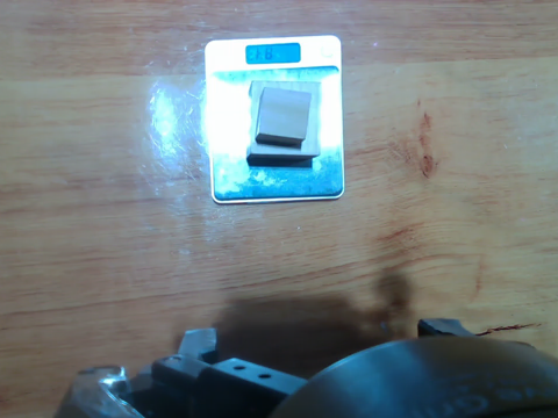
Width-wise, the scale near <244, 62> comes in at 10.8 cm.
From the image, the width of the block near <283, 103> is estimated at 3.1 cm.
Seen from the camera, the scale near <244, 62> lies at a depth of 41.2 cm.
